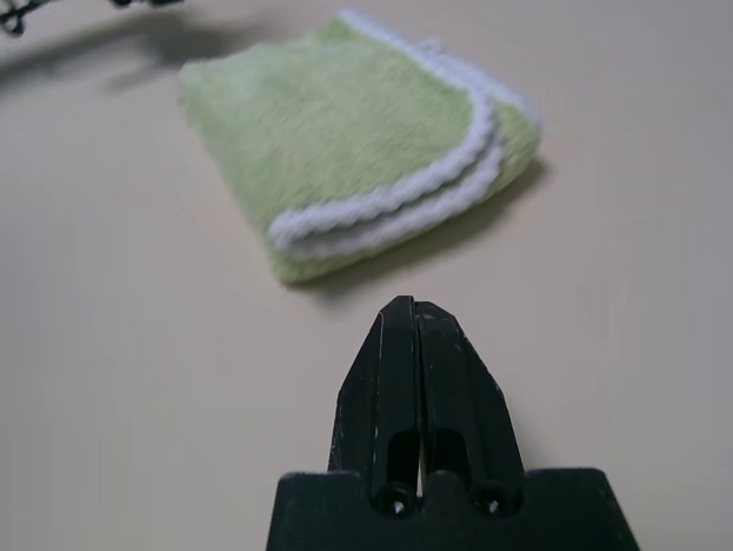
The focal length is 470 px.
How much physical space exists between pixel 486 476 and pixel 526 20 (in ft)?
1.183

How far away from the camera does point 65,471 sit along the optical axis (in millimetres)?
143

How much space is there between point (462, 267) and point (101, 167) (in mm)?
199

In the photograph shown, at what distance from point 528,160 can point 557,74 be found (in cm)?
11.0

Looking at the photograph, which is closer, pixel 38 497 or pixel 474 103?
pixel 38 497

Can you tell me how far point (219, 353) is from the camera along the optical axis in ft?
0.550

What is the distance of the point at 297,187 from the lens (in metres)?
0.189

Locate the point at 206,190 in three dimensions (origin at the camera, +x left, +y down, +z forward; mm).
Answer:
(79, -42, 229)

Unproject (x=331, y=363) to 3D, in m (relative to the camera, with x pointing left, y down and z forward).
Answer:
(0.012, 0.031, 0.163)

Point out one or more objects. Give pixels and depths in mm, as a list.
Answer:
- towel (358, 148): 202 mm

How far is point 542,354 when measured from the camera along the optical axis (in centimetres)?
16.1

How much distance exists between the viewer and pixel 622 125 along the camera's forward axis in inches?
9.73

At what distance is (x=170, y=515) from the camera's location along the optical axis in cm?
13.3

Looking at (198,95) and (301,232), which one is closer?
(301,232)

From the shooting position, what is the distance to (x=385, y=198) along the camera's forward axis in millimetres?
183

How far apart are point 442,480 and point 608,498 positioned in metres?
0.022

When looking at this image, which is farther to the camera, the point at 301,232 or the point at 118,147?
the point at 118,147

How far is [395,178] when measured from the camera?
189 mm
